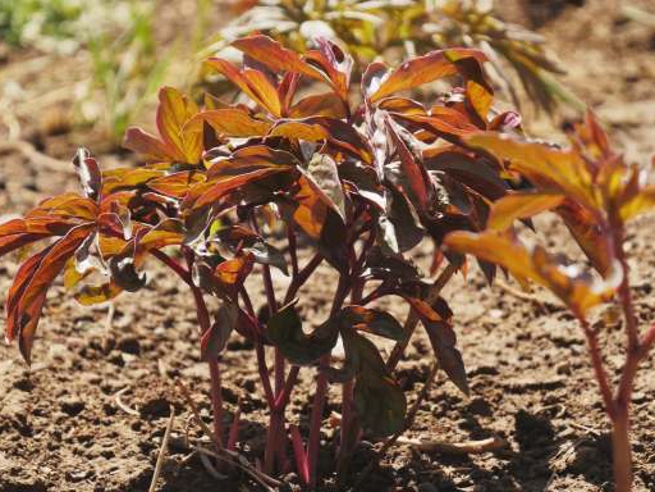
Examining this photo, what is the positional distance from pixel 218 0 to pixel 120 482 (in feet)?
11.4

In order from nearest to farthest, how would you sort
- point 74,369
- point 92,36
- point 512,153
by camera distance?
point 512,153, point 74,369, point 92,36

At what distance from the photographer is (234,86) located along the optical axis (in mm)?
2913

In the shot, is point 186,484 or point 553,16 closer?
point 186,484

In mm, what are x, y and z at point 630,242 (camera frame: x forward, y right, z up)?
(3221, 835, 9)

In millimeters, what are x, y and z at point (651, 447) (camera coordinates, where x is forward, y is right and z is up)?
(2254, 626, -389)

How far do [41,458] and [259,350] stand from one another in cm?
57

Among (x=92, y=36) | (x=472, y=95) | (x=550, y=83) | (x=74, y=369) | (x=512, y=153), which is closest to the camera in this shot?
(x=512, y=153)

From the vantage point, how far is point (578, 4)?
516 cm

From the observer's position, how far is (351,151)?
6.15ft

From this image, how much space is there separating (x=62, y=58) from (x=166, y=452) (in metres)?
2.97

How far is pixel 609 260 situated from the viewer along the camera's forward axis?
1557mm

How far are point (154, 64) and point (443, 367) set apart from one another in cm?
311

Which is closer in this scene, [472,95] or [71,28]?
[472,95]

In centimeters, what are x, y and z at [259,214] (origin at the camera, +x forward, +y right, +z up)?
(244, -14, 7)

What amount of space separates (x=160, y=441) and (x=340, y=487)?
0.42 m

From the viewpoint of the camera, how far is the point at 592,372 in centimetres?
258

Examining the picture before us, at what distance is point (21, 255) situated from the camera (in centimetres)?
211

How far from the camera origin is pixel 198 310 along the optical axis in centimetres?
207

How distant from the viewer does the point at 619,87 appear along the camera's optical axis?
4.45 m

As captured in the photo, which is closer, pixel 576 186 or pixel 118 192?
pixel 576 186

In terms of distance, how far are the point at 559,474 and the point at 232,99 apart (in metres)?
1.20

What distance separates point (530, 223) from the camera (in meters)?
1.98
